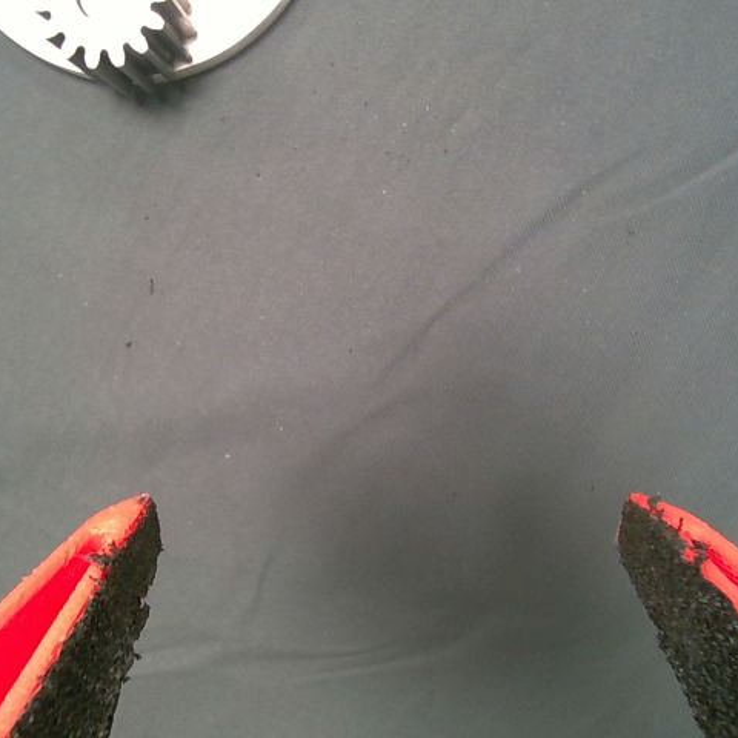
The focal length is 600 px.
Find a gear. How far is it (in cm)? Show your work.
Location: (126, 45)
Edge pixels: (59, 48), (186, 48)
Size in pixels = 186 - 59 = 127 px
Real size ≈ 3.9 cm
Distance = focal length · real size / size in pixels = 600 · 3.9 / 127 = 18.4 cm
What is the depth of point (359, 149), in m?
0.205
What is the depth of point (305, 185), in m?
0.208
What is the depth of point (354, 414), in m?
0.217
